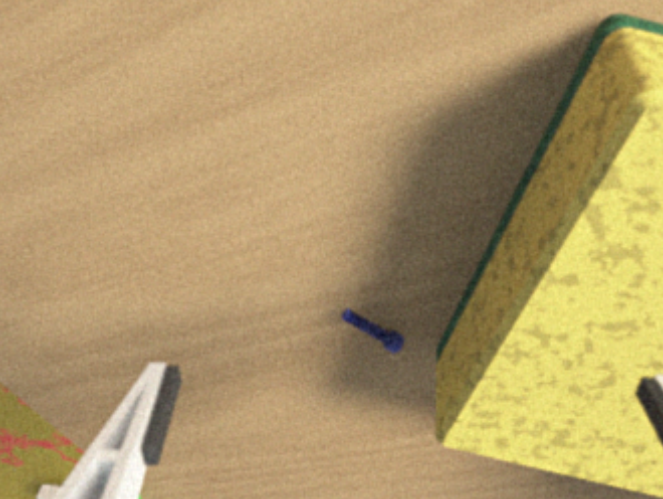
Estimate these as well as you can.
I need the actual distance from the sponge at (651, 260) to the bolt at (374, 330), not the on-screen one.
=> 0.086 meters
I need the actual distance from the surface at (139, 337) to the surface at (254, 375), not the on-screen one.
=> 0.041 meters
I need the actual distance from the surface at (501, 371) to the surface at (332, 214), not the on-screen one.
=> 0.057 meters
I need the actual distance from the surface at (372, 333) to the surface at (107, 202), not the on-screen one.
=> 0.085 meters
How far is the surface at (107, 202) from where the picture was taken?
=> 0.179 meters
Which is farther away in this picture, the surface at (609, 421) or the sponge at (651, 260)?
=> the surface at (609, 421)
